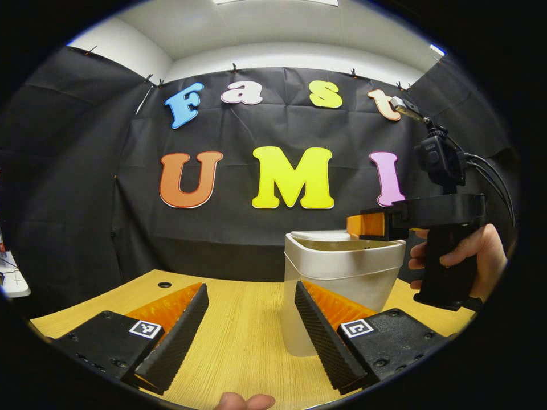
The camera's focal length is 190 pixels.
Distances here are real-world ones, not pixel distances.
What's the as-the-crow-flies distance from the point at (152,176) to the point at (269,262)? -> The point at (269,262) lies at a distance from the point at (152,176) of about 68.3cm.
What's the z-distance of the point at (269,262) from the camera? -> The point at (269,262) lies at roughly 66.7cm from the camera.
If I'm looking through this camera, how far away is the point at (152,176)? -> From the viewpoint of this photo, the point at (152,176) is 71.1cm away.
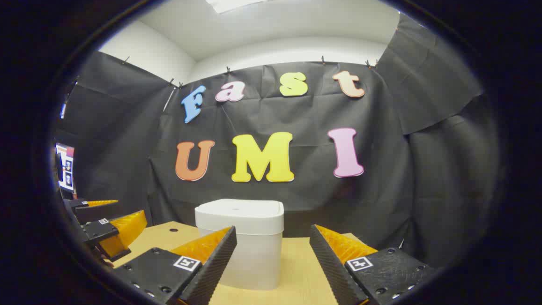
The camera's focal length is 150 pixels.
What's the as-the-crow-flies distance from the point at (398,185) to the point at (332,123)? -> The point at (332,123) lies at a distance from the point at (398,185) of about 55.9cm.
What's the z-distance of the point at (150,152) from the camera? -> The point at (150,152) lies at roughly 86.7cm from the camera.
If I'm looking through this camera, how far away is the point at (314,96)? -> From the viewpoint of this photo, the point at (314,96) is 85.1cm away.
